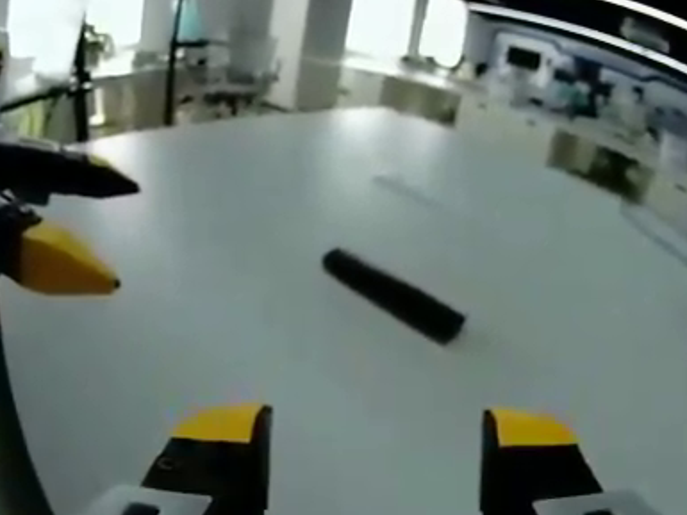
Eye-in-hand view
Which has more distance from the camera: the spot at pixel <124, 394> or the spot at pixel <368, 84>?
the spot at pixel <368, 84>
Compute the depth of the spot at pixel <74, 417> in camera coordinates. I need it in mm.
193 mm
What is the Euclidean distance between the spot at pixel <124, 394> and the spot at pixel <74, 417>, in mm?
44 mm
